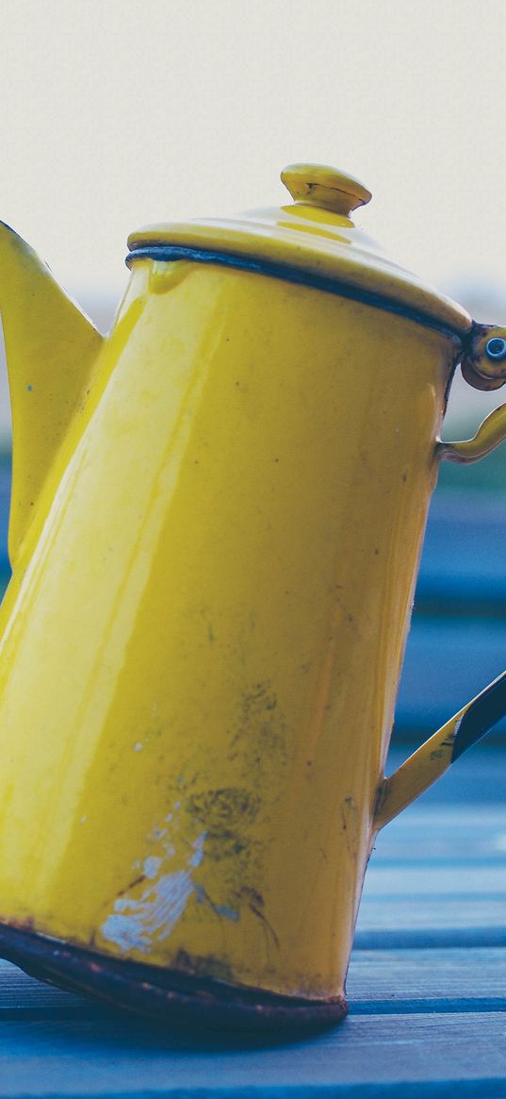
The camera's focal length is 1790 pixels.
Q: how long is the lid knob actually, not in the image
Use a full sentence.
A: The longest measurement of the lid knob is around 2.9 cm.
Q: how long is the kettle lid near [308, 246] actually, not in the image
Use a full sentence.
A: The longest measurement of the kettle lid near [308, 246] is around 10.1 cm.
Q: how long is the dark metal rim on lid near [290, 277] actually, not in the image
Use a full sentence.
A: The longest measurement of the dark metal rim on lid near [290, 277] is around 10.0 cm.
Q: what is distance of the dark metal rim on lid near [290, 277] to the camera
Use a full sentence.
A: From where the picture was taken, the dark metal rim on lid near [290, 277] is about 51.9 cm away.
